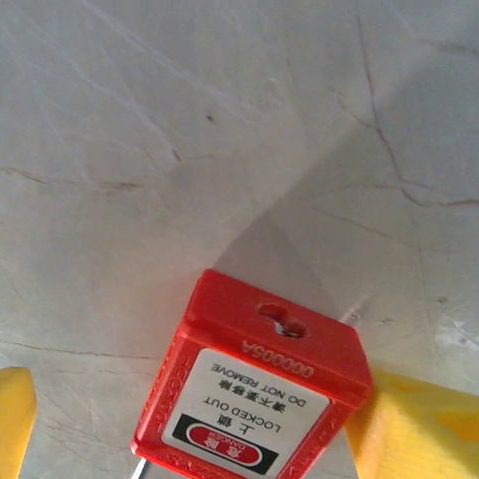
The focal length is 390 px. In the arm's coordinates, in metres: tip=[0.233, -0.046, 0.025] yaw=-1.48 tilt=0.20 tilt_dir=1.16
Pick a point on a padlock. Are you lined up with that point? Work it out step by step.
Padlock: at (254, 400)
Going straight down, the gripper lands at: (187, 389)
Error right in the picture ≈ 0.015 m
Error up in the picture ≈ 0.009 m (measured in the arm's xy plane; from this camera angle, the point appears below the landing spot)
Picture right, in the arm's axes = (cos(yaw), sin(yaw)) = (cos(-1.48), sin(-1.48)) = (0.091, -0.996)
Picture up, in the arm's axes = (-sin(yaw), cos(yaw)) = (0.996, 0.091)
Move = error right × picture right + error up × picture up = 0.015 × (0.091, -0.996) + 0.009 × (0.996, 0.091) = (0.010, -0.014) m
New position = tip + move = (0.233, -0.046) + (0.010, -0.014) = (0.243, -0.060) m
Length of the move = √(0.010² + (-0.014)²) = 0.017 m
Lined up (within 0.02 m)? 0.017 < 0.02, so yes
